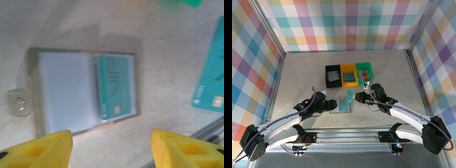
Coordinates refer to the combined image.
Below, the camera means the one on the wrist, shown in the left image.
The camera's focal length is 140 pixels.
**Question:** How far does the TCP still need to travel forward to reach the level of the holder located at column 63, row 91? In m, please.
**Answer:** Around 0.076 m.

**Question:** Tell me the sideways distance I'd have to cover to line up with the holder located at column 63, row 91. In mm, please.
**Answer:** 56 mm left.

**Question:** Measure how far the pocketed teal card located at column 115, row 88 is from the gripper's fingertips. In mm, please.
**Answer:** Around 108 mm.

